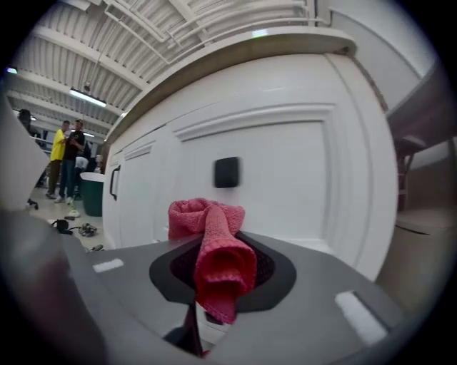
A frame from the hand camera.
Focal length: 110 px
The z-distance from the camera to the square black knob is one hundred seventeen millimetres.
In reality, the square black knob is thirty millimetres wide.
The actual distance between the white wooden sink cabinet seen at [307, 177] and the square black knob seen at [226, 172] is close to eighty-five millimetres.
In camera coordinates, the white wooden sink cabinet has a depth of ninety-five millimetres.
